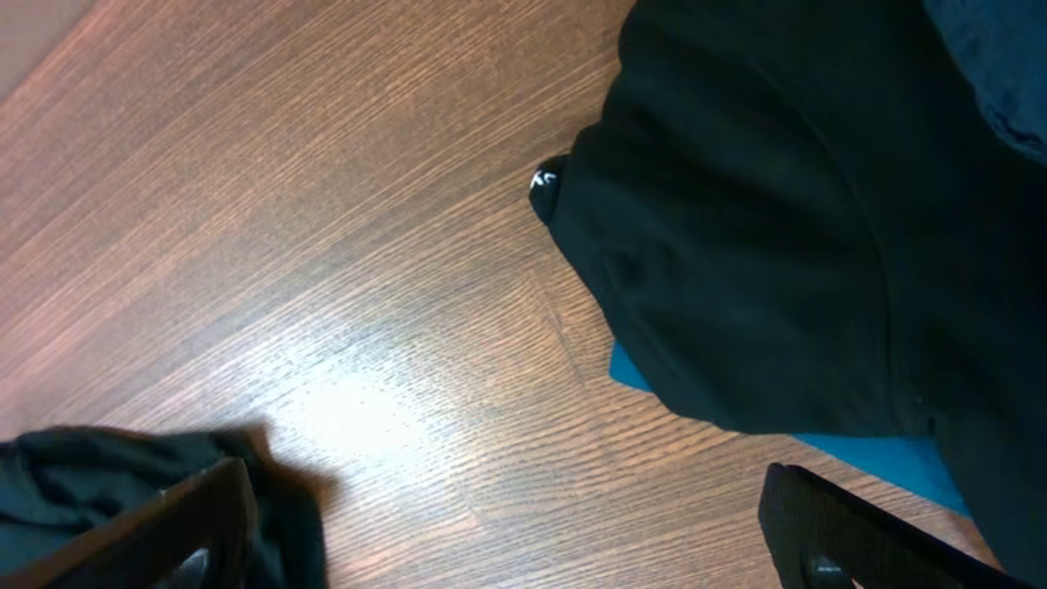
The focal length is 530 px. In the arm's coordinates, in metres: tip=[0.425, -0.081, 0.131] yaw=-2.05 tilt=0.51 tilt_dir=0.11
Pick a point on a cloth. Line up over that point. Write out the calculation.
Cloth: pixel (82, 473)
Spot straight below the gripper: (614, 374)
Offset right in the picture ≈ -0.343 m
Offset up in the picture ≈ -0.087 m
Picture right, in the arm's axes = (cos(yaw), sin(yaw)) = (cos(-2.05), sin(-2.05)) = (-0.461, -0.887)
Picture up, in the arm's axes = (-sin(yaw), cos(yaw)) = (0.887, -0.461)
Move = offset right × picture right + offset up × picture up = -0.343 × (-0.461, -0.887) + (-0.087) × (0.887, -0.461) = (0.081, 0.344) m
Goal = tip + move = (0.425, -0.081) + (0.081, 0.344) = (0.506, 0.263) m
Length of the move = √(0.081² + 0.344²) = 0.353 m
Lined up to begin with (within 0.02 m)? 0.353 ≥ 0.02, so no
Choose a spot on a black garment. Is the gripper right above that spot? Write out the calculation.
Black garment: pixel (794, 213)
Spot straight below the gripper: (614, 374)
Offset right in the picture ≈ 0.064 m
Offset up in the picture ≈ 0.063 m
Picture right, in the arm's axes = (cos(yaw), sin(yaw)) = (cos(-2.05), sin(-2.05)) = (-0.461, -0.887)
Picture up, in the arm's axes = (-sin(yaw), cos(yaw)) = (0.887, -0.461)
Move = offset right × picture right + offset up × picture up = 0.064 × (-0.461, -0.887) + 0.063 × (0.887, -0.461) = (0.026, -0.086) m
Goal = tip + move = (0.425, -0.081) + (0.026, -0.086) = (0.451, -0.167) m
Length of the move = √(0.026² + (-0.086)²) = 0.090 m
Lined up (within 0.02 m)? 0.090 ≥ 0.02, so no
